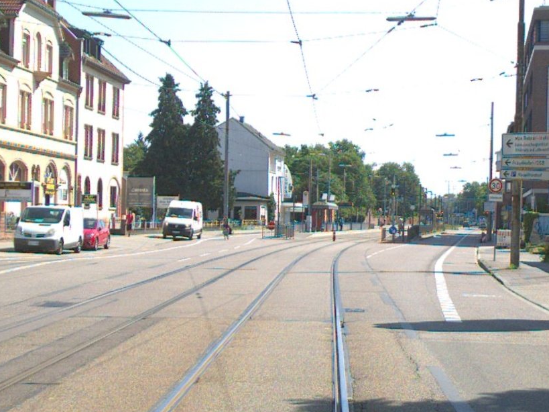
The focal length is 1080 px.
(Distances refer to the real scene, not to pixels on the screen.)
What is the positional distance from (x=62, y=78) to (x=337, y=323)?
57614 millimetres

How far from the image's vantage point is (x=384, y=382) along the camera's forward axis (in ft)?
33.2

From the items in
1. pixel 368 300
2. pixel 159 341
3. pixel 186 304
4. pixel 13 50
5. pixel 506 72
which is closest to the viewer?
pixel 159 341

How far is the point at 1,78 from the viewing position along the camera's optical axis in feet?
198

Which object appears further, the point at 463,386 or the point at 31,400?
the point at 463,386

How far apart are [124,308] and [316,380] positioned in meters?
8.33

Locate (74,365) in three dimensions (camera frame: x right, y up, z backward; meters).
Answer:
(-2.00, -1.53, -11.08)

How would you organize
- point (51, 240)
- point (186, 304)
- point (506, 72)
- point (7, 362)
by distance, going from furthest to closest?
point (51, 240), point (506, 72), point (186, 304), point (7, 362)

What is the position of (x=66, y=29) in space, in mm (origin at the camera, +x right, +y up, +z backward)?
(-13848, 11262, -74156)

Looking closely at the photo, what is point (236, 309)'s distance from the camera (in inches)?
720

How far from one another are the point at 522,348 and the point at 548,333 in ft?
6.64

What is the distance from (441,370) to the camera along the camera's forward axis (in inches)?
428

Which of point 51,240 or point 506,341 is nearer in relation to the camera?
point 506,341

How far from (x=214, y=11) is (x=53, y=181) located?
112 ft

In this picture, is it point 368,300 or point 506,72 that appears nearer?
point 368,300

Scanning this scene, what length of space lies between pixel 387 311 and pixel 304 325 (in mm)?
3020

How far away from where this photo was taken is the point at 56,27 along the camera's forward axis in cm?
6936

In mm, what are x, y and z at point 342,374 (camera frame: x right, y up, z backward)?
(685, -1607, -10771)

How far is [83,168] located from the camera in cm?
7576

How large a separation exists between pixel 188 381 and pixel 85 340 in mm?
3541

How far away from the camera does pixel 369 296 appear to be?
21.9 m

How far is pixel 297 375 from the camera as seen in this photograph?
10.5 meters

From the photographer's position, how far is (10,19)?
2458 inches
